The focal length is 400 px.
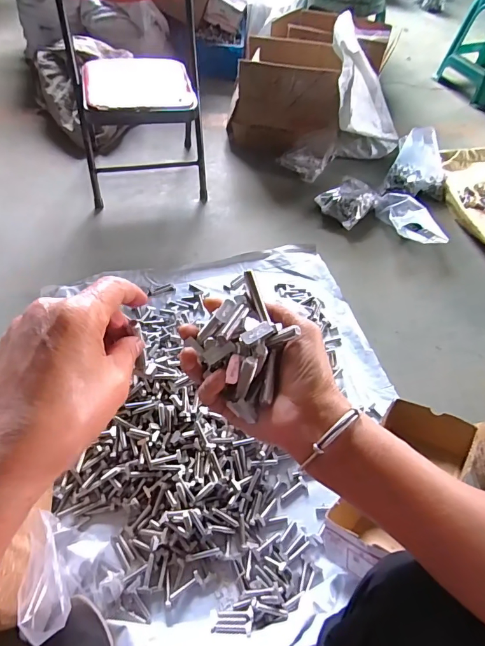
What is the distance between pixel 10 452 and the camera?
6.94 inches

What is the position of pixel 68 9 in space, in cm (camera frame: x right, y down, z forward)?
(-62.9, -113.6, 145.7)

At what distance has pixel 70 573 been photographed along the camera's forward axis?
606mm

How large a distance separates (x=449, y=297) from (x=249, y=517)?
72.6 cm

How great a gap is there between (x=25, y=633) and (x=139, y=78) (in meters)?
1.209

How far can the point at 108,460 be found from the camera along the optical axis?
703 millimetres

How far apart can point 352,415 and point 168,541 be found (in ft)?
1.653

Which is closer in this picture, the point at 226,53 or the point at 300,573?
the point at 300,573

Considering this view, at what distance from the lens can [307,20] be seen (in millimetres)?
1527

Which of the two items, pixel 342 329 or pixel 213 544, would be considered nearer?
pixel 213 544

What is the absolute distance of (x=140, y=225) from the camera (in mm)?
1141

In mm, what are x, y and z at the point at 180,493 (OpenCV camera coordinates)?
(-103, 282, 668)

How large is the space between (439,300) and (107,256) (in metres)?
0.857

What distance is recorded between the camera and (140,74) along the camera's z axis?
3.649 feet

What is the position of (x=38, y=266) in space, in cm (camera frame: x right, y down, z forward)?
(-52.2, -14.6, 103.1)

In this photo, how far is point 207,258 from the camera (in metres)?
1.066

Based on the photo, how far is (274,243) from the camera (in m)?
1.111

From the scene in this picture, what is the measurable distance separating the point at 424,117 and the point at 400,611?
1.883m

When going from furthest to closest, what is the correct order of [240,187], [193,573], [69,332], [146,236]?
[240,187] → [146,236] → [193,573] → [69,332]

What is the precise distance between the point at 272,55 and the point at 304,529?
4.921ft

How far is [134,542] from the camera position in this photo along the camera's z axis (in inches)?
25.97

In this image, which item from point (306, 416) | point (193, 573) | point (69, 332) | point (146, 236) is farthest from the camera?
point (146, 236)
